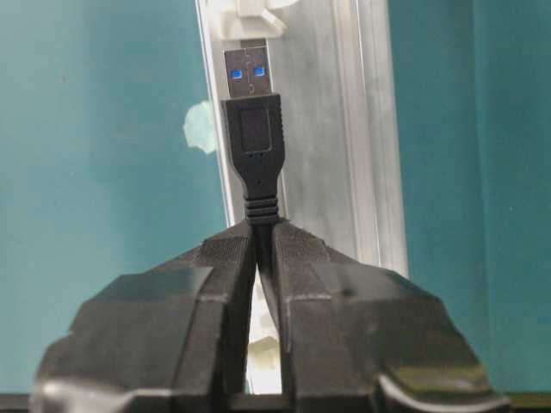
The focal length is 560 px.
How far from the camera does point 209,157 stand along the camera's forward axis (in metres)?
0.205

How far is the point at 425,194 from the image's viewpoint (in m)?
0.221

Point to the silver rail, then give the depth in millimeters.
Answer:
[344, 129], 191 millimeters

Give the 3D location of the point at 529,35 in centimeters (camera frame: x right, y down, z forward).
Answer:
(9.9, -6.9, 21.5)

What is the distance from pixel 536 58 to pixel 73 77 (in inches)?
6.83

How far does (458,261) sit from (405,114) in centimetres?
6.4

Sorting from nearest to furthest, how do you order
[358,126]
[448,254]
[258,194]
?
[258,194]
[358,126]
[448,254]

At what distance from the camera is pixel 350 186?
195mm

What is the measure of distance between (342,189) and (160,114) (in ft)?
0.229

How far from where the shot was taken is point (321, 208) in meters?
0.195

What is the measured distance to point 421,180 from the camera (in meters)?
0.220

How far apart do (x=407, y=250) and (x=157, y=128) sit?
10.8cm

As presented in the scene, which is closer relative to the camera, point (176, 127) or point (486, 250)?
point (176, 127)

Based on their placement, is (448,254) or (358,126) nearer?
(358,126)

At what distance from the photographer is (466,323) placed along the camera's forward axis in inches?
9.20

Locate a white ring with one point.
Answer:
[245,17]

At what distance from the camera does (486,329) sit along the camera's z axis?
9.27 inches

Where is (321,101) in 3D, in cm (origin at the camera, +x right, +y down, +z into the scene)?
(1.7, -3.9, 18.9)

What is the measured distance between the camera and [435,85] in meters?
0.213
